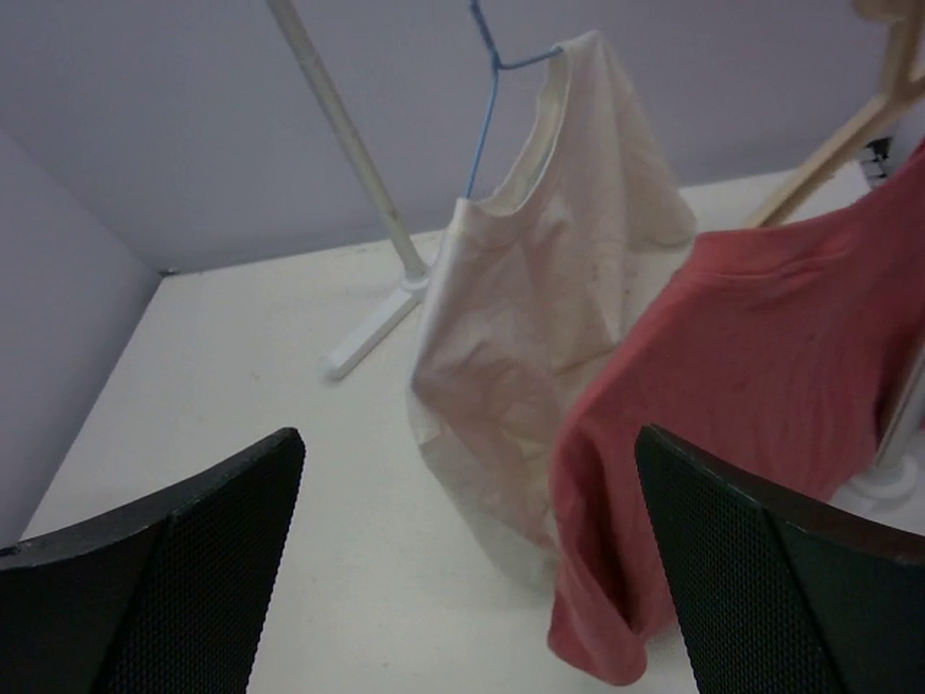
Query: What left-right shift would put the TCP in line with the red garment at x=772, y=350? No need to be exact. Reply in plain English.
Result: It's 16 cm right.
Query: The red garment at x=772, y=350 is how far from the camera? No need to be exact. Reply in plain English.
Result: Looks like 29 cm.
